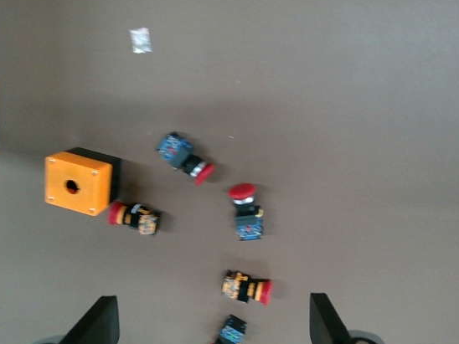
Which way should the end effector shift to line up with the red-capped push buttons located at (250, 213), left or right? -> Right.
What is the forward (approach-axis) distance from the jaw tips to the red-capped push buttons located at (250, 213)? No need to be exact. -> About 29 cm, forward only.
